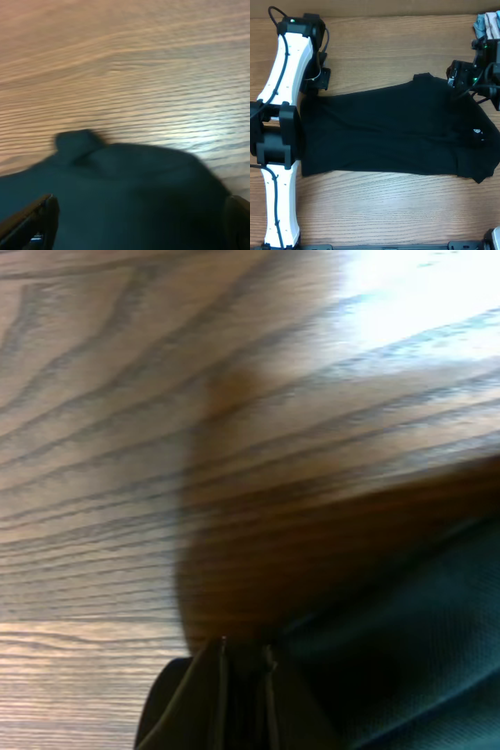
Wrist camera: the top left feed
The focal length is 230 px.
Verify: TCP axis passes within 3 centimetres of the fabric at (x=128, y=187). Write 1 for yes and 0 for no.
0
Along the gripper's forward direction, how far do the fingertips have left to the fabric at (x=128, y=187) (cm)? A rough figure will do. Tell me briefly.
It's 9 centimetres.
